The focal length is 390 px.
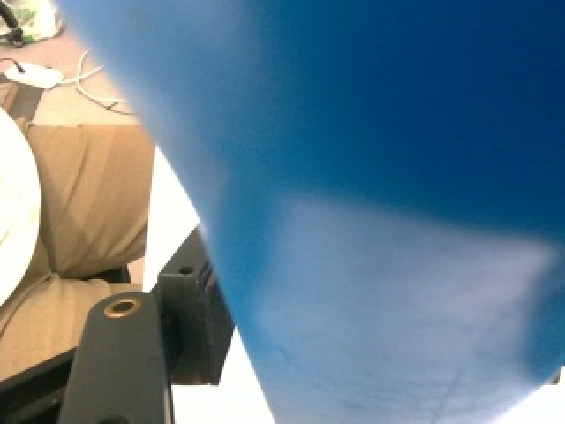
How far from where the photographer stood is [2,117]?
384 millimetres

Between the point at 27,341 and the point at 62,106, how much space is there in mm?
1203

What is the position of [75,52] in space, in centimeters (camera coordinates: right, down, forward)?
(-76.9, -59.5, 148.5)

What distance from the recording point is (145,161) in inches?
16.95

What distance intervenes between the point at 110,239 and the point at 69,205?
1.95 inches

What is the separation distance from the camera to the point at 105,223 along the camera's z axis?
402mm

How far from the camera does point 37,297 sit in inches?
12.23

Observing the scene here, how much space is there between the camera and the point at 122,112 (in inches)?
48.26

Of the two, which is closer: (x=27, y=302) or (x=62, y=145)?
(x=27, y=302)

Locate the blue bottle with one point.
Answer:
(399,219)

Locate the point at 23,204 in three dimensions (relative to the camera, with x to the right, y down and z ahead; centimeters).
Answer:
(-21.4, -0.7, 33.6)

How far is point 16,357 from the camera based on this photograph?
267 millimetres

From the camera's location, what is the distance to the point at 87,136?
1.379 feet

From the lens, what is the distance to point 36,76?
4.426 feet

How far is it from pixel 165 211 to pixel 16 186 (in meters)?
0.199

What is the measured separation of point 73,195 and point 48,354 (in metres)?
0.166
